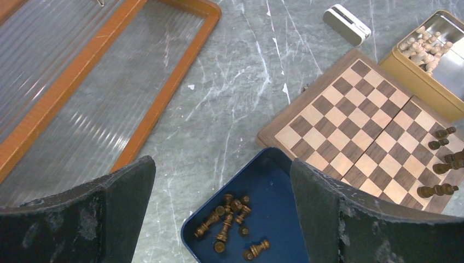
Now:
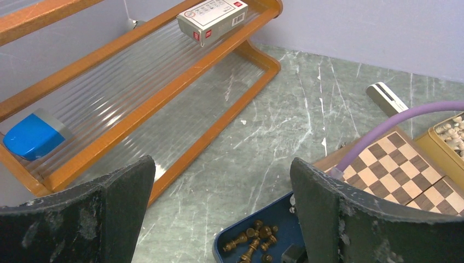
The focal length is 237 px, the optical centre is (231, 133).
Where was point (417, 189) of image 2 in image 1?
[387, 118]
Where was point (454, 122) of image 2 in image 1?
[418, 34]
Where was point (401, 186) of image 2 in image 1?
[370, 118]
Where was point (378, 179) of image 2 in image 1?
[347, 116]
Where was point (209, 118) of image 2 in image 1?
[150, 92]
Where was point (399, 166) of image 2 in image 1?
[366, 97]
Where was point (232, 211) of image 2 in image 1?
[198, 191]
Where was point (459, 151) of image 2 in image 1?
[425, 65]
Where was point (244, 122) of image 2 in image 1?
[192, 87]
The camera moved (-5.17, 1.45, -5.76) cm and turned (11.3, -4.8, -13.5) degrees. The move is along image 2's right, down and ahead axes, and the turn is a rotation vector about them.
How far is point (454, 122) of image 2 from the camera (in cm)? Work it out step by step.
Match in image 1: (418, 34)
Lens distortion: small
Corrected for the turn = (418, 34) rotated by (-11.3, 4.8, 13.5) degrees = (457, 129)
Parallax in y = 129 - 122 = 7 px, too small to triangulate
Depth by eye ≈ 55.9 cm
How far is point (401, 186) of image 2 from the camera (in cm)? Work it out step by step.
Match in image 1: (370, 118)
Lens distortion: small
Corrected for the turn = (370, 118) rotated by (-11.3, 4.8, 13.5) degrees = (395, 203)
Parallax in y = 203 - 186 = 17 px
Pixels from centre = 203 - 133 = 70 px
Depth = (focal length * move down - pixels from centre * move ahead) / parallax = (237 * 1.45 - 70 * (-5.76)) / 17 = (343.65 - (-403.2)) / 17 = 746.85 / 17 = 43.9 cm
